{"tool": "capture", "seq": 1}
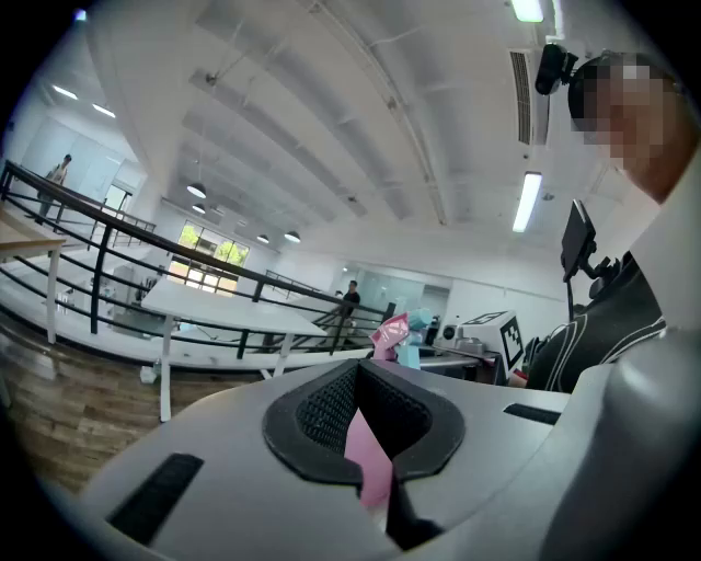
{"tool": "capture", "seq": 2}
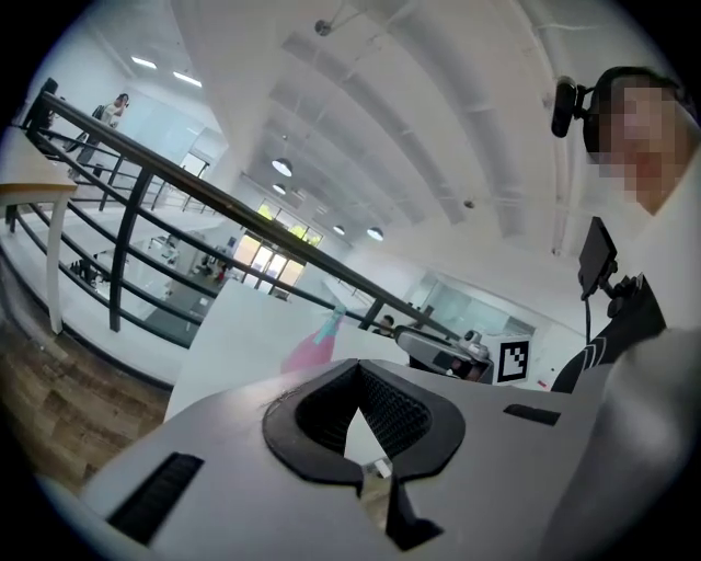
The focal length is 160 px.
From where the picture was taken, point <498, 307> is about 12.9 ft away.
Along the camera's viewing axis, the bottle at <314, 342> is 1.0 ft out.
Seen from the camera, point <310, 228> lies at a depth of 22.2 ft.
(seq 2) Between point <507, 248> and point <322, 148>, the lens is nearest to point <507, 248>.
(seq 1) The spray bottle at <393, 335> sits 0.5 ft from the camera.
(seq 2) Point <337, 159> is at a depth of 13.6 ft.
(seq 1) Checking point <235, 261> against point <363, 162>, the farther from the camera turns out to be point <235, 261>.
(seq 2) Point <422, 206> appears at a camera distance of 14.5 ft.
